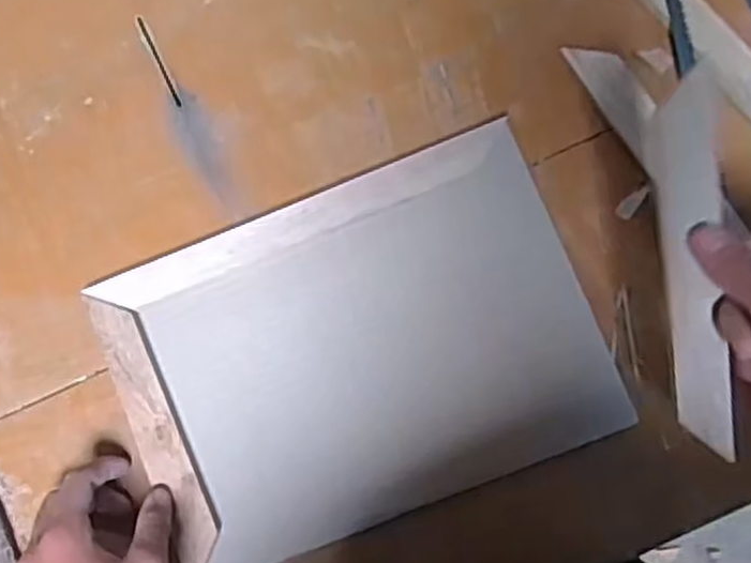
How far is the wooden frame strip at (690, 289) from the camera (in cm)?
40.6
